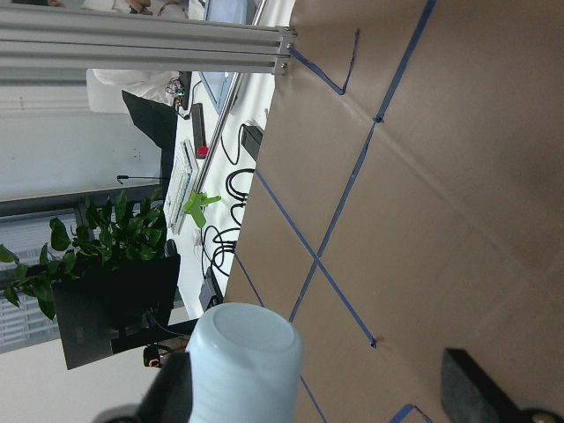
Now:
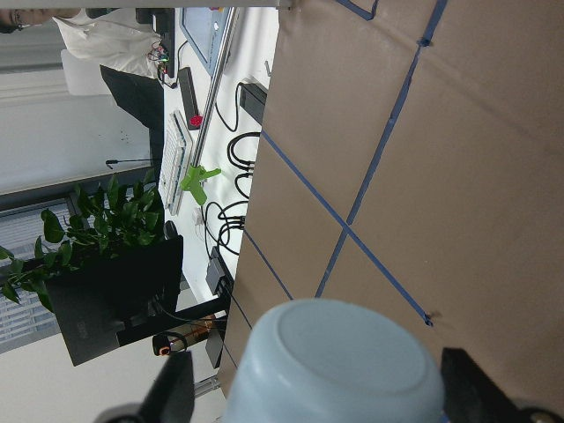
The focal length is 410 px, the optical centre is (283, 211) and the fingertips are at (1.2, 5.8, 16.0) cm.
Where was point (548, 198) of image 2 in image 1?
[457, 249]
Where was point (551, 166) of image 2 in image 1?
[459, 224]
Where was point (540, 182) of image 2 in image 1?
[452, 236]
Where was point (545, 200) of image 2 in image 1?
[456, 250]
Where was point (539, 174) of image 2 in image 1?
[452, 230]
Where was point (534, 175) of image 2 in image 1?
[448, 230]
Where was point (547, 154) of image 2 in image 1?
[457, 215]
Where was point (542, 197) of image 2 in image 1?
[454, 248]
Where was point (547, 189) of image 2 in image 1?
[457, 241]
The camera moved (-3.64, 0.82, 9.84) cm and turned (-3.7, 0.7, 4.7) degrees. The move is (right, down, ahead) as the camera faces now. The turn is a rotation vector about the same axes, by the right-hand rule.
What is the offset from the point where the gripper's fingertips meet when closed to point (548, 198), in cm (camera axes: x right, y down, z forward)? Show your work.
Same point in image 1: (457, 249)
Lens distortion: small
Corrected for the turn = (457, 249) rotated by (3.7, -0.7, -4.7) degrees = (452, 208)
Parallax in x = 452 - 548 = -96 px
Pixels from centre = 452 - 283 = 169 px
Depth = (focal length * move right - pixels from centre * move ahead) / parallax = (410 * (-3.64) - 169 * 9.84) / (-96) = (-1492.4 - 1662.96) / (-96) = -3155.36 / (-96) = 32.9 cm
Right of the camera = (x - centre x) * depth / focal length = (548 - 283) * 32.9 / 410 = 21.3 cm
Down from the camera = (y - centre y) * depth / focal length = (198 - 211) * 32.9 / 410 = -1.0 cm
From the fingertips = (right, down, depth) - fingertips = (21.3, -1.0, 32.9) - (1.2, 5.8, 16.0) = (20.1, -6.8, 16.9) cm
Between the fingers? no
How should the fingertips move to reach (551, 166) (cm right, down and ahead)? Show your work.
Same point in image 1: (459, 224)
Lens distortion: small
Corrected for the turn = (459, 224) rotated by (3.7, -0.7, -4.7) degrees = (453, 183)
Parallax in x = 453 - 551 = -98 px
Pixels from centre = 453 - 283 = 170 px
Depth = (focal length * move right - pixels from centre * move ahead) / parallax = (410 * (-3.64) - 170 * 9.84) / (-98) = (-1492.4 - 1672.8) / (-98) = -3165.2 / (-98) = 32.3 cm
Right of the camera = (x - centre x) * depth / focal length = (551 - 283) * 32.3 / 410 = 21.1 cm
Down from the camera = (y - centre y) * depth / focal length = (166 - 211) * 32.3 / 410 = -3.5 cm
From the fingertips = (right, down, depth) - fingertips = (21.1, -3.5, 32.3) - (1.2, 5.8, 16.0) = (19.9, -9.3, 16.3) cm
Between the fingers? no
